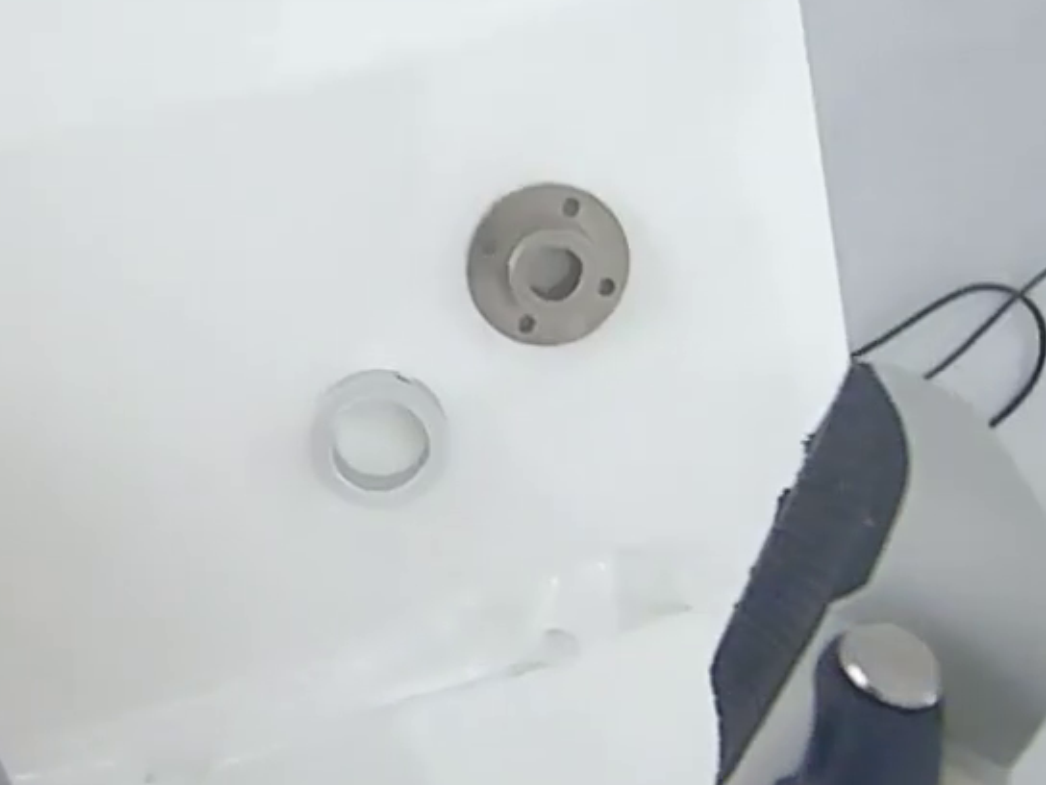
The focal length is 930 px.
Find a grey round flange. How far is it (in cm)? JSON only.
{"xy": [547, 258], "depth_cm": 31.1}
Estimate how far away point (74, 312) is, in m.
0.336
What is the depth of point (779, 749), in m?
0.072
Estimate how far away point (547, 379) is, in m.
0.336
